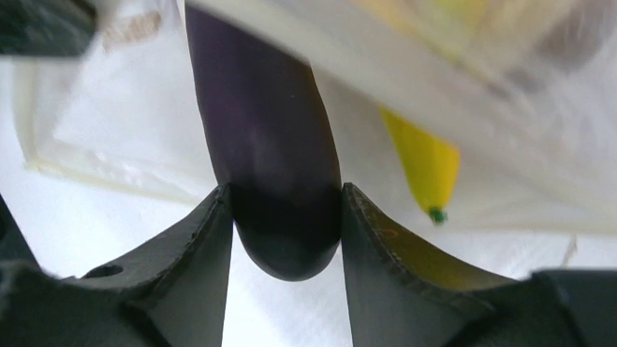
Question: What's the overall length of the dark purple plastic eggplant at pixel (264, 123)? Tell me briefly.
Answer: That's around 0.091 m.

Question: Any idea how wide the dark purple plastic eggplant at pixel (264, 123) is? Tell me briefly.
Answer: 0.044 m wide.

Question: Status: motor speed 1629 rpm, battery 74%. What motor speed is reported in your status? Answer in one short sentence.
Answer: The reported motor speed is 1629 rpm.

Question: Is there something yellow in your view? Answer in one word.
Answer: Yes

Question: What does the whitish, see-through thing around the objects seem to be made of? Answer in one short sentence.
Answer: It seems to be made of translucent plastic.

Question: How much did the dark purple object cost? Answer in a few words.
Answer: I can't tell its price.

